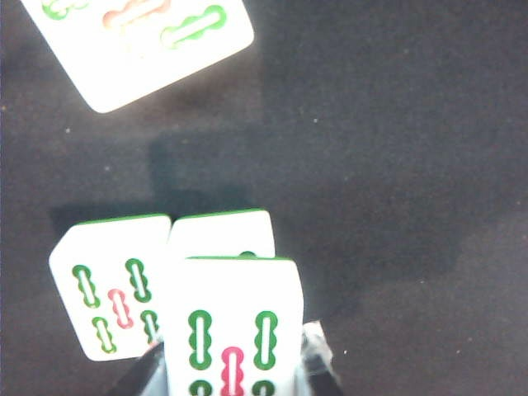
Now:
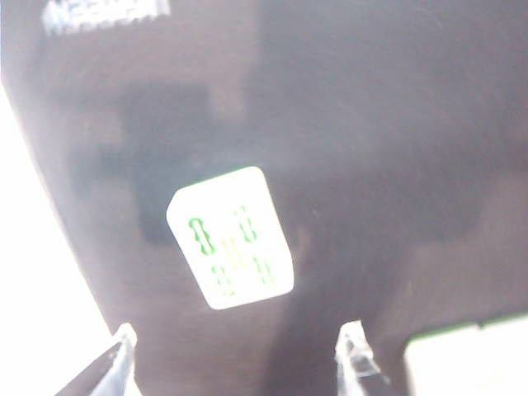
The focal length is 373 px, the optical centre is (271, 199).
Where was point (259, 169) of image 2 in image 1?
out of view
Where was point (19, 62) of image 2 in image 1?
out of view
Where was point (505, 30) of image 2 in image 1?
out of view
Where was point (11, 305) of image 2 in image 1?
out of view
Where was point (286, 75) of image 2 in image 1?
out of view
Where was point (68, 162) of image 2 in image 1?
out of view
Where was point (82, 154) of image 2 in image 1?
out of view
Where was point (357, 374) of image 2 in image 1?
on the gripper
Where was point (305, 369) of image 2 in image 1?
out of view
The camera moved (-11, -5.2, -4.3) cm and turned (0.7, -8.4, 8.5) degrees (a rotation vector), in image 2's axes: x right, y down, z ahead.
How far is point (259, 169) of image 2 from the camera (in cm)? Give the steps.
In image 1: out of view, so can't triangulate
Depth by eye ≈ 14.7 cm
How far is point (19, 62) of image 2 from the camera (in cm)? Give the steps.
In image 1: out of view, so can't triangulate
Depth by eye ≈ 12.9 cm
